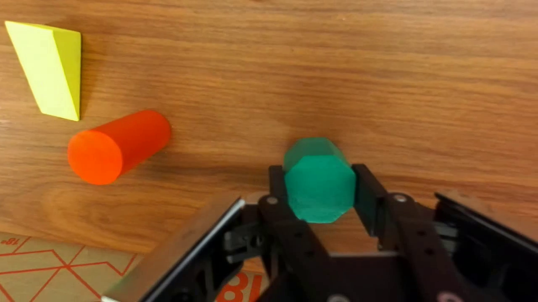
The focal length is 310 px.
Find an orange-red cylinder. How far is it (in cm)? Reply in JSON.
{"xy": [120, 147], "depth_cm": 16.4}
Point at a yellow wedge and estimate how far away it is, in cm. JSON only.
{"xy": [48, 69], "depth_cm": 20.3}
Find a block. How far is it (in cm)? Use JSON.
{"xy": [320, 190], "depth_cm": 16.2}
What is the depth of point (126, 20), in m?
0.21
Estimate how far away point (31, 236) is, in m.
0.28
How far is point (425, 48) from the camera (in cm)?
19.0
